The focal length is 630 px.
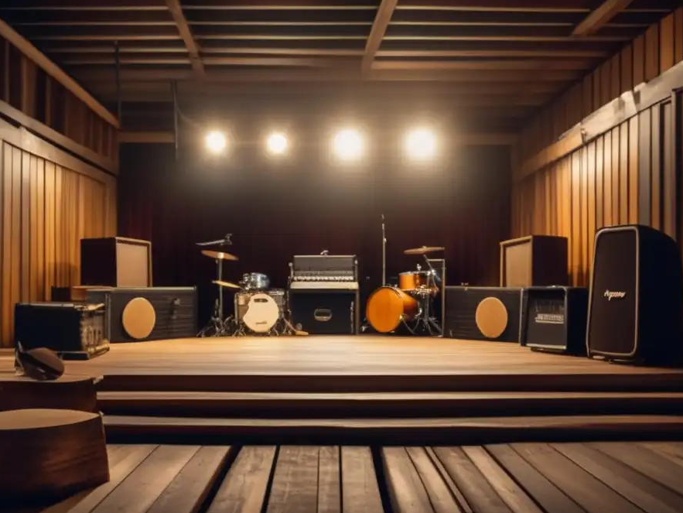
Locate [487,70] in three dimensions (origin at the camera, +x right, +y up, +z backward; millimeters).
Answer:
(1664, 2124, -7277)

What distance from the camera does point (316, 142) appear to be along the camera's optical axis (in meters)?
8.82

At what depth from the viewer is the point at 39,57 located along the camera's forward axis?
6.31 m

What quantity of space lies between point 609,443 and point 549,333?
226 cm

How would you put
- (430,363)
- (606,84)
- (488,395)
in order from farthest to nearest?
(606,84) > (430,363) > (488,395)

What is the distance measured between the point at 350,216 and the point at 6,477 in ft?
23.2

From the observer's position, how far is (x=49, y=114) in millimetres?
6670

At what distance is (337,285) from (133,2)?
3.94m

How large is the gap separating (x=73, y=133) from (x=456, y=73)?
4496 millimetres

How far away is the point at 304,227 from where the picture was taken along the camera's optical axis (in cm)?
898

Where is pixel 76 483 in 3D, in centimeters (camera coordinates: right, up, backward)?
(-101, -86, -236)

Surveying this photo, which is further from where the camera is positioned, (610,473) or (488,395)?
(488,395)

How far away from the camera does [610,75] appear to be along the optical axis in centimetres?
663

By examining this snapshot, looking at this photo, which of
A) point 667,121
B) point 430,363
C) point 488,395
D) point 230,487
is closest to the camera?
point 230,487

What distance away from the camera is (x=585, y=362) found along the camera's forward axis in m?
4.62

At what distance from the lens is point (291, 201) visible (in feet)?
29.4

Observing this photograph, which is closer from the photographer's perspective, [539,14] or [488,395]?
[488,395]

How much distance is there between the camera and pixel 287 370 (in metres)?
3.97

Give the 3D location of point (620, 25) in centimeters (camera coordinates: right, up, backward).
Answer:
(251, 208, -580)

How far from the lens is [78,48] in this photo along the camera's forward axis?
647cm

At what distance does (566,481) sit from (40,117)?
6090mm

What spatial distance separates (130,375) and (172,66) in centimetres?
459

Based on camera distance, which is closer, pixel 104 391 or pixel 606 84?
pixel 104 391
